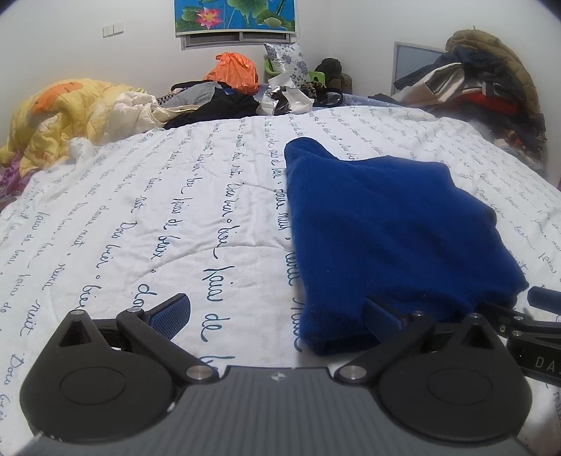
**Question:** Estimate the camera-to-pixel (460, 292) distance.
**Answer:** roughly 15.4 centimeters

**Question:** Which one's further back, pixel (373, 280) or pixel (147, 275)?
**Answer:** pixel (147, 275)

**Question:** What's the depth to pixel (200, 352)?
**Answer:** roughly 15.8 centimeters

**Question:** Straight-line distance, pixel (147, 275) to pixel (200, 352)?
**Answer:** roughly 9.7 centimeters

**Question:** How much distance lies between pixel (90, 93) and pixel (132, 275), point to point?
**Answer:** roughly 86.0 centimeters

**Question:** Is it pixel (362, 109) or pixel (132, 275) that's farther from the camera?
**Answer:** pixel (362, 109)

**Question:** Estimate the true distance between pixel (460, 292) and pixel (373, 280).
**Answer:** roughly 7.2 centimeters

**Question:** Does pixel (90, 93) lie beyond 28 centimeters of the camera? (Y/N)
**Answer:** Y

